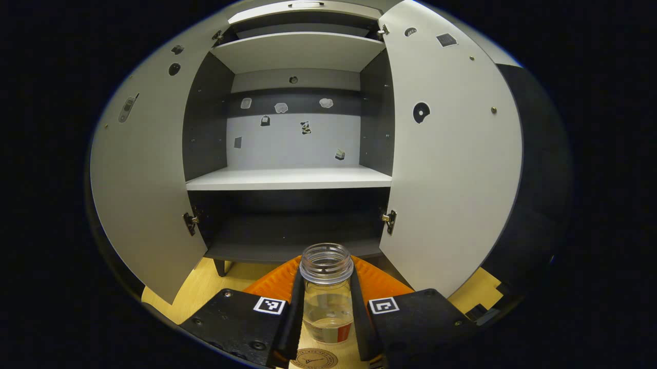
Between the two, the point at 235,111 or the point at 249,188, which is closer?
the point at 249,188

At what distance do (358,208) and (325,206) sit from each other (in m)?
0.121

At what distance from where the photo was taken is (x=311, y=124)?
1.672 ft

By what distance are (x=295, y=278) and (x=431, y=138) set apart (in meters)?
0.263

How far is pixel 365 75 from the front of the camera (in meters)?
0.426

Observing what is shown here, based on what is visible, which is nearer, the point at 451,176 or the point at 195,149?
the point at 451,176

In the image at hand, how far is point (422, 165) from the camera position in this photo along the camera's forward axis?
0.234m

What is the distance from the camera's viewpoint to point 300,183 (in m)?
0.288

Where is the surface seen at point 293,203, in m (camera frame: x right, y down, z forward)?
(-0.123, 0.065, 0.570)

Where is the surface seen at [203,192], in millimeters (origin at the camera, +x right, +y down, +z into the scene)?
(-317, 14, 328)

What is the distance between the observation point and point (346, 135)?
1.767ft

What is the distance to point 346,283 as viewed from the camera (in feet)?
0.334

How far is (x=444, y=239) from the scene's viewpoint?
0.180m

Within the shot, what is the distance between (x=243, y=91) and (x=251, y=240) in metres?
0.559

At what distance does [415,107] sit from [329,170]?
0.270 meters

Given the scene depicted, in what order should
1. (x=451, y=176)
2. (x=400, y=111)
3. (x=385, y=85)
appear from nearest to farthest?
(x=451, y=176), (x=400, y=111), (x=385, y=85)

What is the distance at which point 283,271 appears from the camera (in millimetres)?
110
